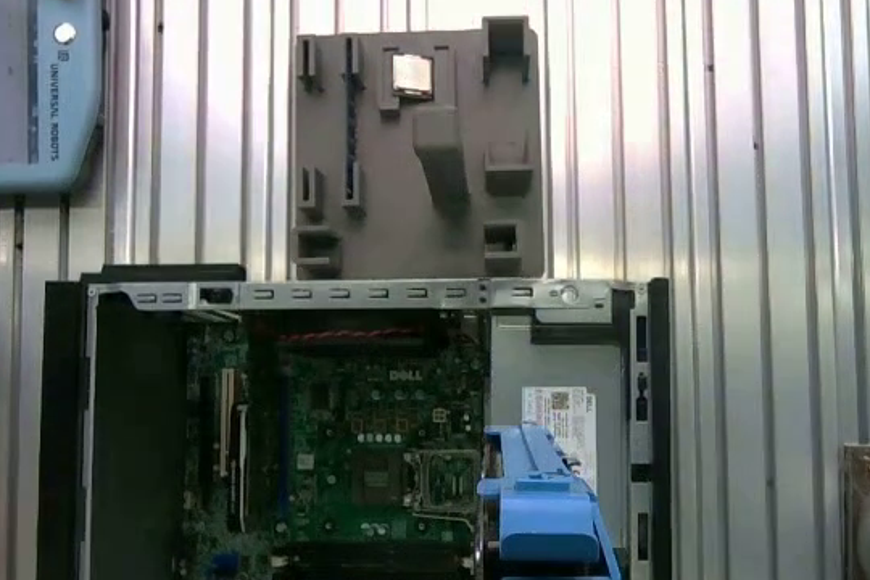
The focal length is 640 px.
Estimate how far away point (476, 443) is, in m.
0.508
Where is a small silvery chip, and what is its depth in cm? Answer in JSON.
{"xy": [411, 71], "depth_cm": 53.2}
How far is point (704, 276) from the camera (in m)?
0.538
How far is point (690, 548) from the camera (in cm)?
52.8
